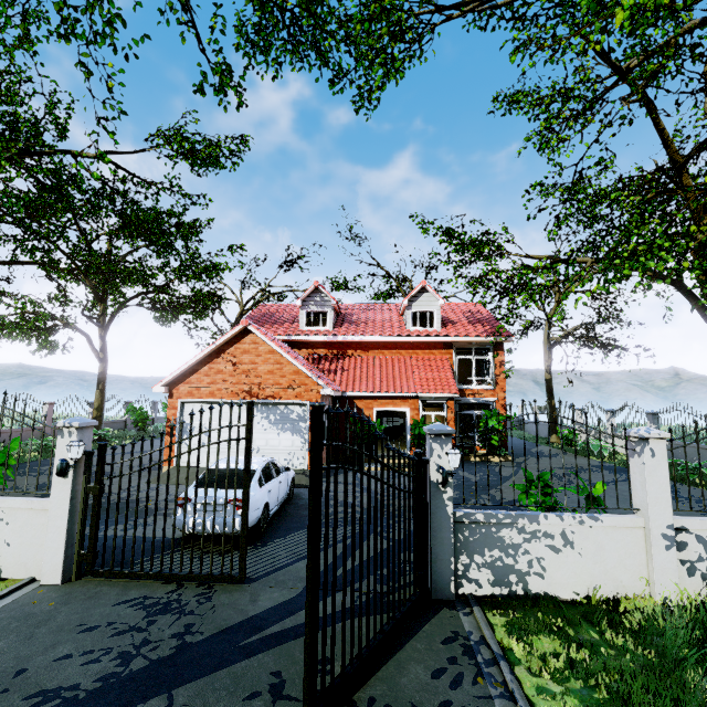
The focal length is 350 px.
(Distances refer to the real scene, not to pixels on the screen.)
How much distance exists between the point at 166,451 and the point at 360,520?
1209cm

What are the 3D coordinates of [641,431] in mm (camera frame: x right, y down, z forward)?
(4535, 1227, 5570)

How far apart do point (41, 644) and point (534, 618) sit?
21.0 ft

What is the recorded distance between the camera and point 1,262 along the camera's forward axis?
15.2 m

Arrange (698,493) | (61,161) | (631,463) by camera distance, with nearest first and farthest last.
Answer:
(631,463)
(698,493)
(61,161)

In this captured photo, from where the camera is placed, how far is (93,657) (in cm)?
409

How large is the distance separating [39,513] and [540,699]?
7.64m

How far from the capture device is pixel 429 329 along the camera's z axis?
1962 cm

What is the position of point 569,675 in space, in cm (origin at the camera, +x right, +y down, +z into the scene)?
(242, 361, 396)

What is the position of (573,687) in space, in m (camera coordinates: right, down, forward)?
(2.38, 3.61, 3.81)

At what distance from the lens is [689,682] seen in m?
3.66

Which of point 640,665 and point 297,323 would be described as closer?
point 640,665

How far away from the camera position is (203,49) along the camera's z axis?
23.6 ft

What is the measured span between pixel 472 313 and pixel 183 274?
55.7 feet

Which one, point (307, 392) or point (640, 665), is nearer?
point (640, 665)

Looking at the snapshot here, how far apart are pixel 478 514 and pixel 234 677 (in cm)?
387

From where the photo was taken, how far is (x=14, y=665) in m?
3.96

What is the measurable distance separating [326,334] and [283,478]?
37.2 ft

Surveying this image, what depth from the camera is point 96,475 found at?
236 inches

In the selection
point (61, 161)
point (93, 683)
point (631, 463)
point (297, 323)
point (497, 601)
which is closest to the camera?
point (93, 683)

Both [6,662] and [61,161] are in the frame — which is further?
[61,161]

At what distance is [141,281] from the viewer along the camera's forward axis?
1966 centimetres

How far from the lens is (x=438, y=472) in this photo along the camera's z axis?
18.5 ft
